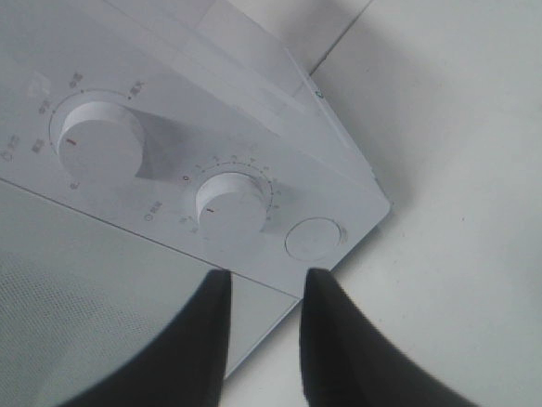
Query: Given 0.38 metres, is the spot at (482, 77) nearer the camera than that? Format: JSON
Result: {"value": true}
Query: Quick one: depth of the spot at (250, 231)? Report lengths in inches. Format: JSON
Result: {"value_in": 10.0}
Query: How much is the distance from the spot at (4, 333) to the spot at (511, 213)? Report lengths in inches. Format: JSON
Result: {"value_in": 11.5}
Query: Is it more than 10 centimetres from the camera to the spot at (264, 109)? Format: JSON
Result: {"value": true}
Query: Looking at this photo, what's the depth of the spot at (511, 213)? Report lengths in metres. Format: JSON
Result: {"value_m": 0.239}
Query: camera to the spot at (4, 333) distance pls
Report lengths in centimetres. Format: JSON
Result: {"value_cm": 28.0}
